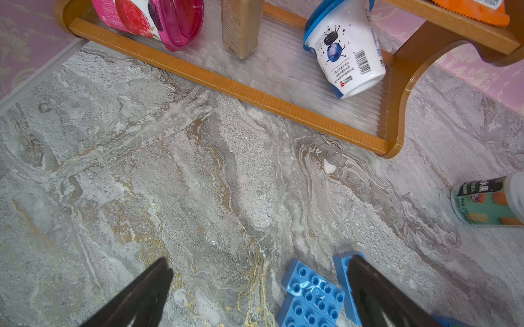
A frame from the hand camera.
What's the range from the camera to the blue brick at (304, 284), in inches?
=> Along the camera's viewing axis, the blue brick at (304, 284) is 7.9 inches out.
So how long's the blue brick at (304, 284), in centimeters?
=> The longest measurement of the blue brick at (304, 284) is around 6.8 centimeters.
